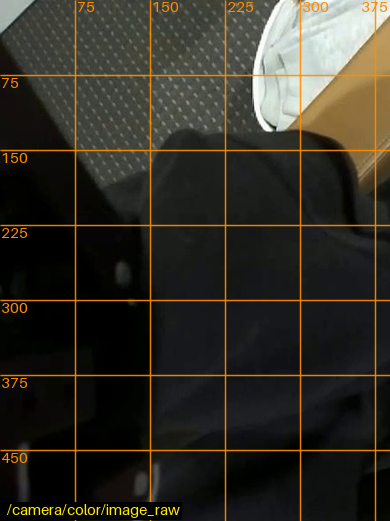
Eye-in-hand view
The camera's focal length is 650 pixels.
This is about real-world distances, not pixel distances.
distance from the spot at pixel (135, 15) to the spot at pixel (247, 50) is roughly 1.1 feet
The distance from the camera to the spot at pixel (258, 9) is 4.7 feet.
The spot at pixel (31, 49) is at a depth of 5.7 feet.
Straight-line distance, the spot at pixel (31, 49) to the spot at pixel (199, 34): 1.6 feet.
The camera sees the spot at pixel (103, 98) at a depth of 5.3 feet.
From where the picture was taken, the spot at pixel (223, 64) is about 4.8 feet away.
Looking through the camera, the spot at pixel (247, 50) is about 4.7 feet away.
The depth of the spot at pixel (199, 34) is 5.0 feet.
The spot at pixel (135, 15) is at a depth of 5.3 feet.
